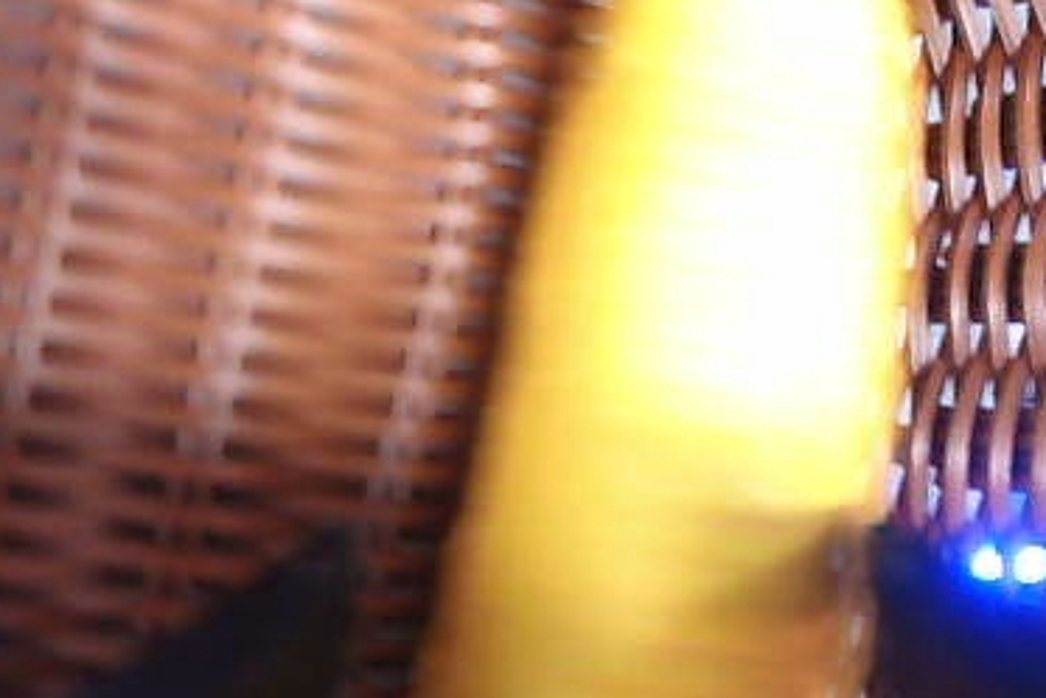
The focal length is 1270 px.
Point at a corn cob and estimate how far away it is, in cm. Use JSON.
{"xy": [691, 475], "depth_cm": 13.9}
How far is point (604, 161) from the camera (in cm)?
14.8
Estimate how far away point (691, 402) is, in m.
0.140
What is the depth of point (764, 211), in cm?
14.6
